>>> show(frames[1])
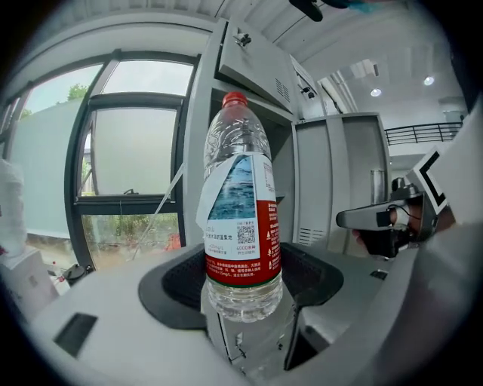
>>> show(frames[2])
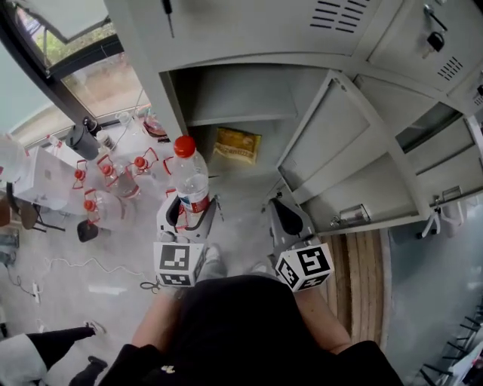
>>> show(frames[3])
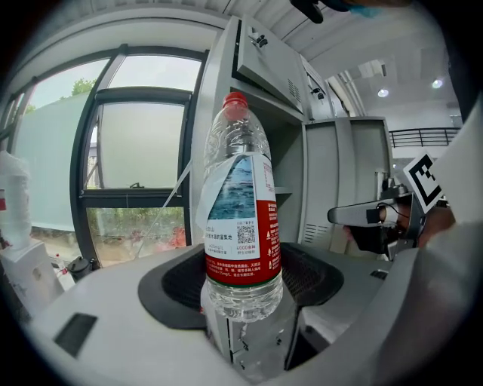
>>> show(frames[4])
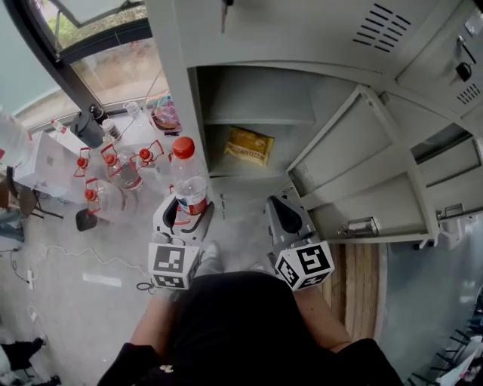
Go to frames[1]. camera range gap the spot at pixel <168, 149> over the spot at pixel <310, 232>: 46.1cm
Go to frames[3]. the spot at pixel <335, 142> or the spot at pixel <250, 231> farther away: the spot at pixel <335, 142>
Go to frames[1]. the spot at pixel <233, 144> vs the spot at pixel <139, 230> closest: the spot at pixel <233, 144>
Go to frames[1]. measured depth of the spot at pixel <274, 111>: 26.1cm
